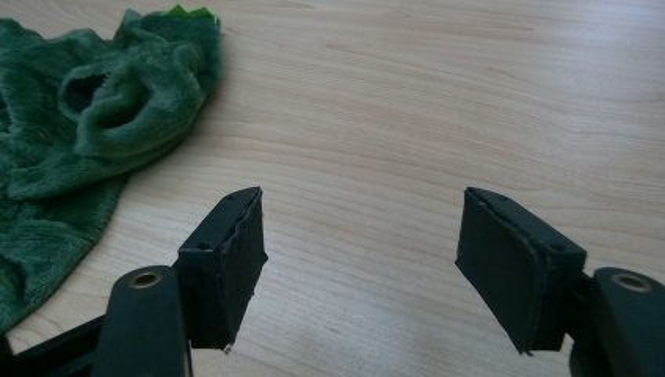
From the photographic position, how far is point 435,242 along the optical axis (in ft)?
0.500

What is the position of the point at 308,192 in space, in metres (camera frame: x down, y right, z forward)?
(0.002, -0.012, 0.175)

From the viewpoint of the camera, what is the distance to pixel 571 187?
16.4 cm

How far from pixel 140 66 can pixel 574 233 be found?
0.230m

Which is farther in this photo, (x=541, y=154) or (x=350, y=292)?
(x=541, y=154)

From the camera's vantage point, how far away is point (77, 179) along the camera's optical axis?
169 millimetres

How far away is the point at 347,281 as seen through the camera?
14.5cm

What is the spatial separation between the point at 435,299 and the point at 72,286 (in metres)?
0.159

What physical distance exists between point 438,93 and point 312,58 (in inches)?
3.67

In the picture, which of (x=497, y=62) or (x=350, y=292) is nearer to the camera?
(x=350, y=292)

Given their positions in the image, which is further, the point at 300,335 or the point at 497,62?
the point at 497,62

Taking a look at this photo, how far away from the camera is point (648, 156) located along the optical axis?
0.172 metres

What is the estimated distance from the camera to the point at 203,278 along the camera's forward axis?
68 mm

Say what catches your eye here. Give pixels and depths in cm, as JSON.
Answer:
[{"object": "garment", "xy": [87, 134], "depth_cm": 16.3}]

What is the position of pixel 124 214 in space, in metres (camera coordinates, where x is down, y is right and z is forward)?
(0.014, -0.107, 0.175)

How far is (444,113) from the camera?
20.2 centimetres

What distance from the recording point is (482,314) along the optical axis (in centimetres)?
13.2

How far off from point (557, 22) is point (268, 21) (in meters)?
0.223
